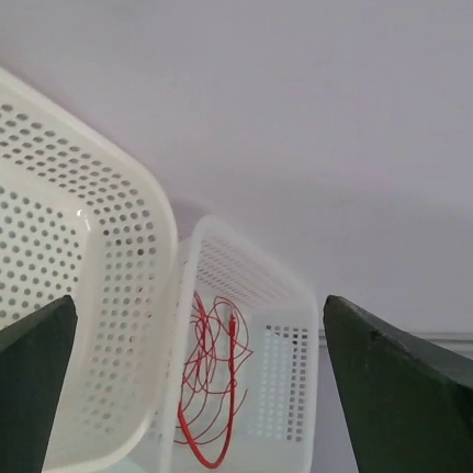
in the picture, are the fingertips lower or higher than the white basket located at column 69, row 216 lower
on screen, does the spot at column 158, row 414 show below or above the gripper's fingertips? below
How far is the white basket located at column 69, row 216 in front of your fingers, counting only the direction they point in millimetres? ~197 millimeters
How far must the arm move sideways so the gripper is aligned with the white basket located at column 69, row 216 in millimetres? 120 millimeters to the left
